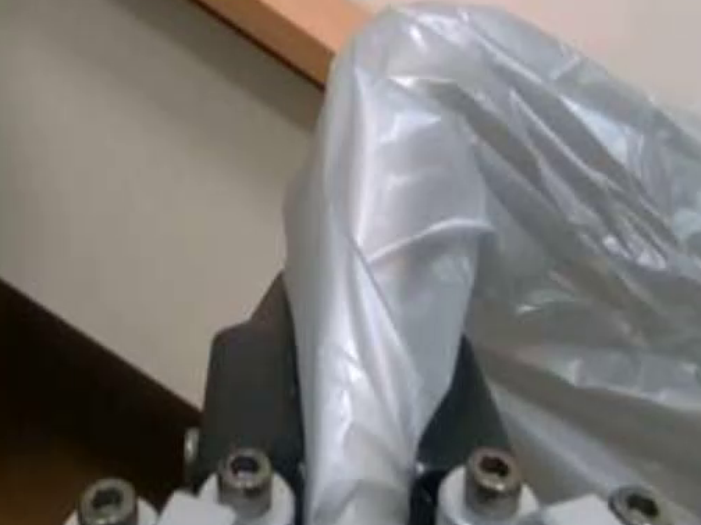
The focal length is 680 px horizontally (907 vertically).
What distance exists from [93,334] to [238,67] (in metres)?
0.132

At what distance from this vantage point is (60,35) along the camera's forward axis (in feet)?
1.008

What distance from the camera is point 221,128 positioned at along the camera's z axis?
311 mm

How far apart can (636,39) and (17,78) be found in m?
0.505

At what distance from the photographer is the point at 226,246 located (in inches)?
12.79

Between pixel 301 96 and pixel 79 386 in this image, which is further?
pixel 79 386

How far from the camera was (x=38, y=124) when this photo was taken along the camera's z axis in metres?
0.319

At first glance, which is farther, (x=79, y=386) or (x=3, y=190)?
(x=79, y=386)

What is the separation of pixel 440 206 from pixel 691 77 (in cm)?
57.2

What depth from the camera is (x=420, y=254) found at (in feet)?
0.396

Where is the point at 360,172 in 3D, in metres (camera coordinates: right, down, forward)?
(0.001, -0.012, 0.125)

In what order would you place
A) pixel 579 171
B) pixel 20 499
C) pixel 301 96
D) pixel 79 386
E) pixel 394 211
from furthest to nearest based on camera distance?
pixel 79 386
pixel 20 499
pixel 301 96
pixel 579 171
pixel 394 211

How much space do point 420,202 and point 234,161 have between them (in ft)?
0.665

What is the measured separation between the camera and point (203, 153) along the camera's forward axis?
314 mm

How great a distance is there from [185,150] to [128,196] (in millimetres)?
35

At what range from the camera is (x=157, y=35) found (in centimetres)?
30.3

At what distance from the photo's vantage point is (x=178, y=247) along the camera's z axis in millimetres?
327

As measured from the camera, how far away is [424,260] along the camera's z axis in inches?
4.75

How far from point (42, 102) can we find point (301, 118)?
0.126m

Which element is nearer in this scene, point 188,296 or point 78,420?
point 188,296

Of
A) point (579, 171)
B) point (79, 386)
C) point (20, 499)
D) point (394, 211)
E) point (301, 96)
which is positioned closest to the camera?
point (394, 211)

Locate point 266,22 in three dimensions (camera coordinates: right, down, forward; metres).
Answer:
(-0.036, -0.075, 0.288)

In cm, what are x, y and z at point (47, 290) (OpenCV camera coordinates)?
(-15.8, 1.1, 34.0)
